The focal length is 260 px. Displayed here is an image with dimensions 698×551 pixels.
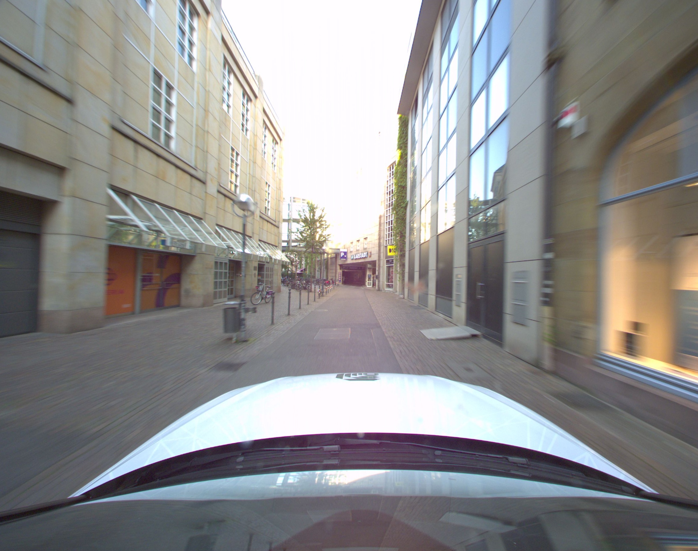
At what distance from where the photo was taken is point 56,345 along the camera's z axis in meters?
5.39

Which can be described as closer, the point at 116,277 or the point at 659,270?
the point at 659,270

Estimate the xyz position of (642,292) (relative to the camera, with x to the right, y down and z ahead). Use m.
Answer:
(4.38, 0.28, 3.96)

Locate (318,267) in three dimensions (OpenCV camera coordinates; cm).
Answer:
(-770, -129, 5614)

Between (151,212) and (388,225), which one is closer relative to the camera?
(151,212)

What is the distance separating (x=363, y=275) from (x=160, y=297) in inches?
1402

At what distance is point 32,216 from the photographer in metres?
5.97

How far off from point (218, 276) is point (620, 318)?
47.3ft

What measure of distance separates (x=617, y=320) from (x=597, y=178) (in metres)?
2.00

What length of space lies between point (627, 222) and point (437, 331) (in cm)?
423

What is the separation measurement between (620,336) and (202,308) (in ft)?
42.1

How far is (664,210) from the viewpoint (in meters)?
3.95

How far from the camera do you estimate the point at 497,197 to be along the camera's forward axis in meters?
5.82

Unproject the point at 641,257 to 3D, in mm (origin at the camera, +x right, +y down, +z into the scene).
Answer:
(4370, -252, 3973)

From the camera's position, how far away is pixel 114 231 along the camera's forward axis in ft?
25.2

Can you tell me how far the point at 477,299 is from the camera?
6713mm

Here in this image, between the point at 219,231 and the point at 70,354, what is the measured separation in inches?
325

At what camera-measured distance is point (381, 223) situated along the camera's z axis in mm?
27294

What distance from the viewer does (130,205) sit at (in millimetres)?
7987

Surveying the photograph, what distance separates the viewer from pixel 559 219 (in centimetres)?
409

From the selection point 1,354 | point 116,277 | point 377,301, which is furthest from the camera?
point 377,301

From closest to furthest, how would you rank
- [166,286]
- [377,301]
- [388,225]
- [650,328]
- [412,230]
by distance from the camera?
[650,328], [166,286], [377,301], [412,230], [388,225]

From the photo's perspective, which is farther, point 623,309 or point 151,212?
point 151,212
